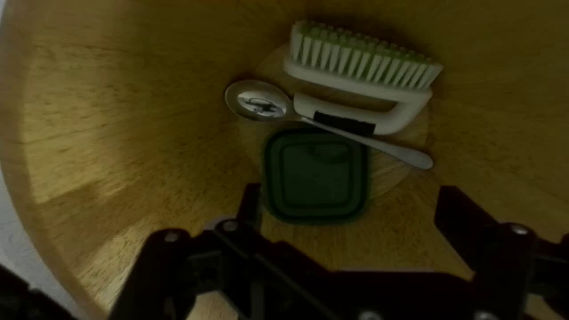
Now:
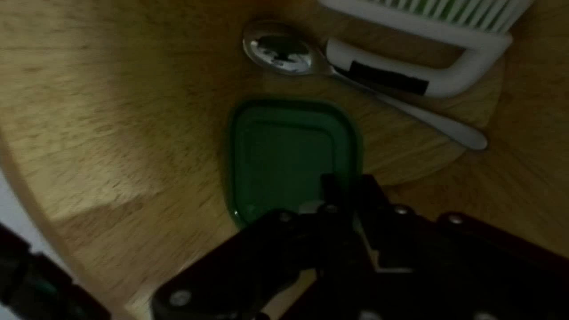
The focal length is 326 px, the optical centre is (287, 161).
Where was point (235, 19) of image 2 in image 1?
[217, 80]
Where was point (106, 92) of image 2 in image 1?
[118, 156]
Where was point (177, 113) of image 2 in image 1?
[172, 163]
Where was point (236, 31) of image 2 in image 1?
[218, 88]
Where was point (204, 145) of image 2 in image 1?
[193, 186]
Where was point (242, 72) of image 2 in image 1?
[221, 119]
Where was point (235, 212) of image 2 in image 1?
hidden
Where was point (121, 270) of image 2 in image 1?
hidden
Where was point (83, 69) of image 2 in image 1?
[101, 142]
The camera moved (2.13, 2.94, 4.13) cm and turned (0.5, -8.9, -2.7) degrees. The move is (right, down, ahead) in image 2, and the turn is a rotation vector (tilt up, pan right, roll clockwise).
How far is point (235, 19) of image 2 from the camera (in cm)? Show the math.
Same point in image 1: (217, 80)
Lens distortion: small
With the camera's turn undone = (217, 80) rotated by (-0.5, 8.9, 2.7) degrees = (272, 83)
Disparity in y = 83 - 19 = 64 px
Pixels from centre = 83 - 161 = -78 px
Depth = (focal length · move down - pixels from centre · move ahead) / disparity = (326 · 2.94 - (-78) · 4.13) / 64 = (958.44 - (-322.14)) / 64 = 1280.58 / 64 = 20.0 cm
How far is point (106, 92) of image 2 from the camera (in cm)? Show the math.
Same point in image 1: (118, 156)
Lens distortion: small
With the camera's turn undone = (118, 156) rotated by (-0.5, 8.9, 2.7) degrees = (178, 153)
Disparity in x = 178 - 106 = 72 px
Pixels from centre = 178 - 287 = -109 px
Depth = (focal length · move right - pixels from centre · move ahead) / disparity = (326 · 2.13 - (-109) · 4.13) / 72 = (694.38 - (-450.17)) / 72 = 1144.55 / 72 = 15.9 cm
